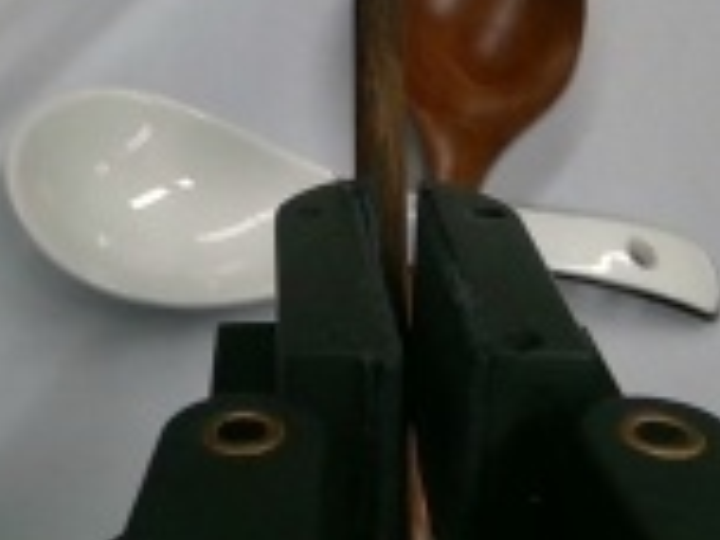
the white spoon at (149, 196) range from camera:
7.2 inches
